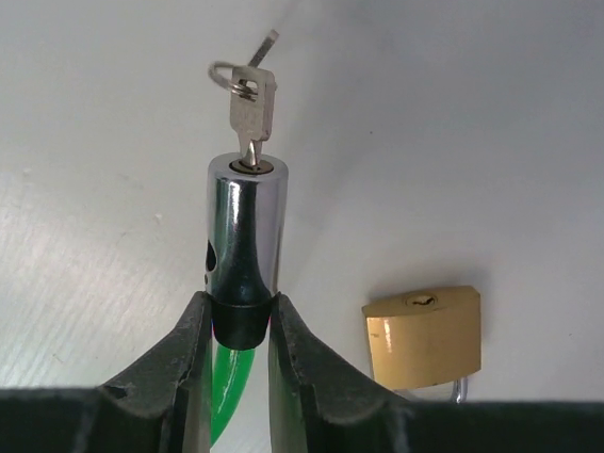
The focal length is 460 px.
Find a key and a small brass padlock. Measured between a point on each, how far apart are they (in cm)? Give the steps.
Key: at (252, 96), depth ~ 11.8 cm
Small brass padlock: at (422, 323), depth ~ 18.9 cm
Offset in the image plane ~ 9.9 cm
Depth offset = 18.9 - 11.8 = 7.1 cm
Total distance = sqrt(offset in the image plane**2 + depth offset**2) = sqrt(9.9**2 + 7.1**2) = 12.2 cm
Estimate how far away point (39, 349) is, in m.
0.21
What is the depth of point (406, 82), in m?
0.17
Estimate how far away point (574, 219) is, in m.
0.19
